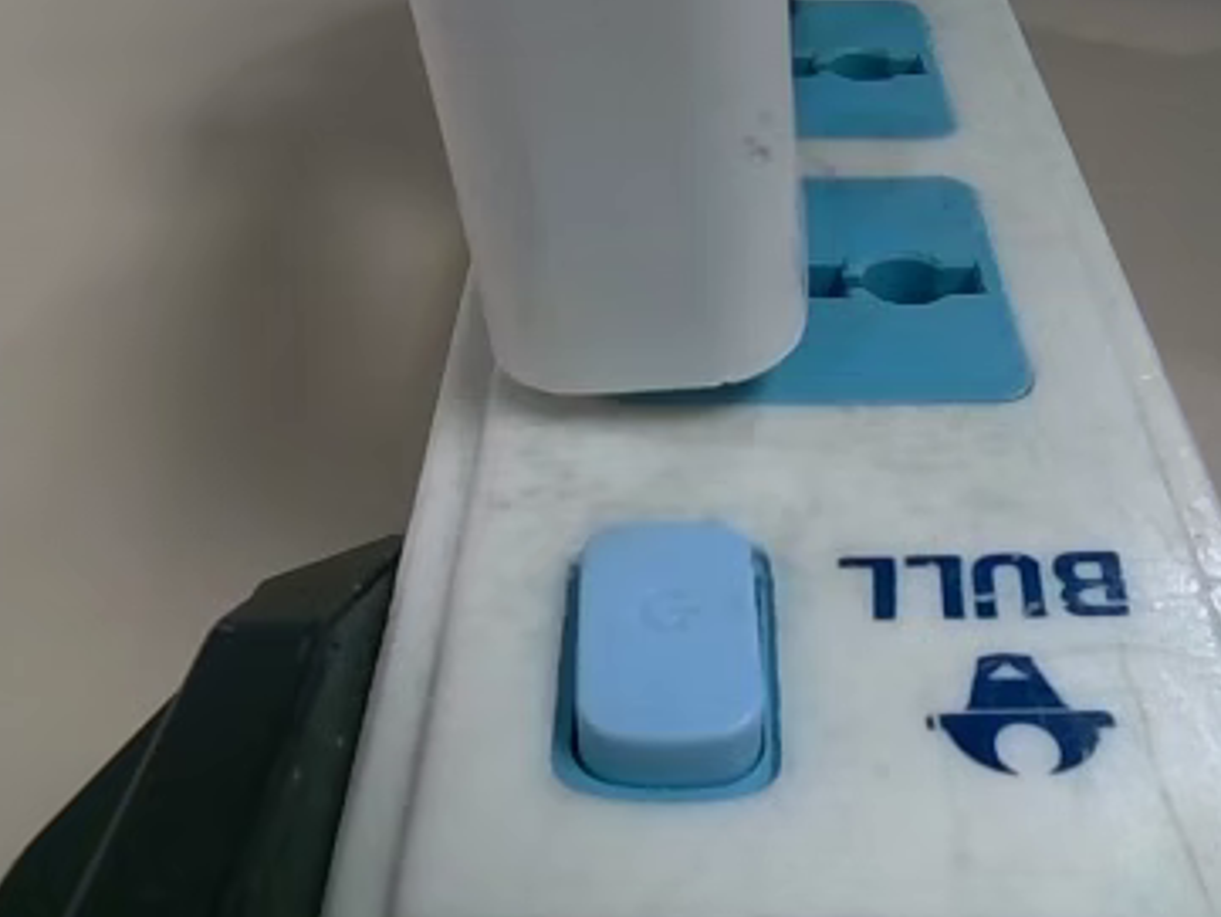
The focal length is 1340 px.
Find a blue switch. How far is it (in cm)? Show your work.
Position in the image: (667, 614)
Opposite edges: (573, 656), (769, 656)
Size in pixels = 769 - 573 = 196 px
Real size ~ 1.1 cm
Distance from the camera = focal length * real size / size in pixels = 1340 * 1.1 / 196 = 7.5 cm
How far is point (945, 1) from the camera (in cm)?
15.5
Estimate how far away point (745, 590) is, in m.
0.080
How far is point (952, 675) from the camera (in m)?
0.080
